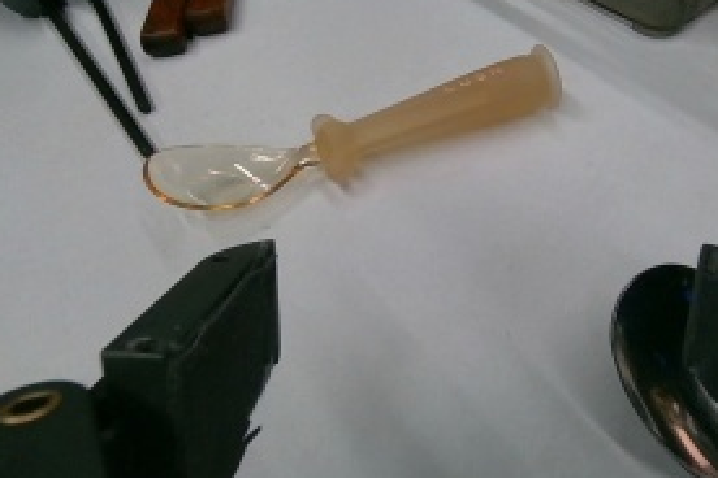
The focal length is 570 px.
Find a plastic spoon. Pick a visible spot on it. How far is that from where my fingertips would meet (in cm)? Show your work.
Where the fingertips would meet: at (470, 264), depth ≈ 11.2 cm
Plastic spoon: at (214, 175), depth ≈ 18.0 cm
Forward = object depth − fingertip depth = 18.0 − 11.2 = 6.8 cm
Right of the fingertips ≈ -7.6 cm
Down from the fingertips ≈ -2.4 cm
Total distance = √(forward² + right² + down²) = √(6.8² + (-7.6)² + (-2.4)²) = 10.5 cm
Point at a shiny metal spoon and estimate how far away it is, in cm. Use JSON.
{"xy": [688, 422], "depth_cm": 10.9}
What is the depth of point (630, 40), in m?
0.208
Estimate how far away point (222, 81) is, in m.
0.213
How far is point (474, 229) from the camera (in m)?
0.161
